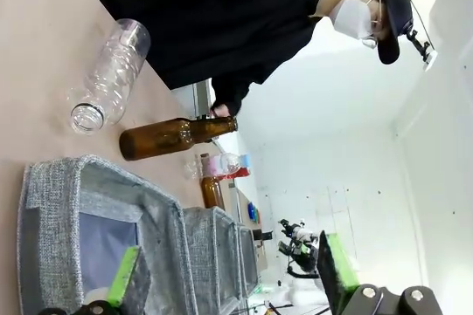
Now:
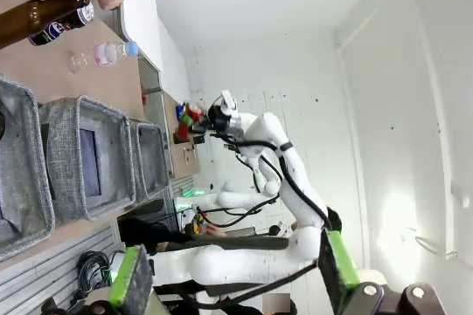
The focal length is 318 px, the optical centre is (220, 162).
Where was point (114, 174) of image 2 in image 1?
[221, 275]
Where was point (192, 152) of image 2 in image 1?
[261, 248]
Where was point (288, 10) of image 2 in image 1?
[348, 106]
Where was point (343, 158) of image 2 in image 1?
[406, 248]
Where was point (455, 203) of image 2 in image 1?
out of view
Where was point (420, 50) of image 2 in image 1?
out of view
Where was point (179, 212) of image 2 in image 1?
[251, 308]
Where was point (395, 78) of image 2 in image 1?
[454, 163]
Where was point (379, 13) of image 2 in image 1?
[434, 100]
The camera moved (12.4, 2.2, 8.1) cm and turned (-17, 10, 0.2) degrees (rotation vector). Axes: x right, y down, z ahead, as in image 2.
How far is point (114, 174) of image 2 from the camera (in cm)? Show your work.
Match in image 1: (221, 275)
Lens distortion: too large to triangulate
Depth by eye ~ 76.6 cm
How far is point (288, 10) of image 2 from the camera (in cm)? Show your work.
Match in image 1: (348, 106)
Lens distortion: too large to triangulate
Depth by eye ~ 305.7 cm
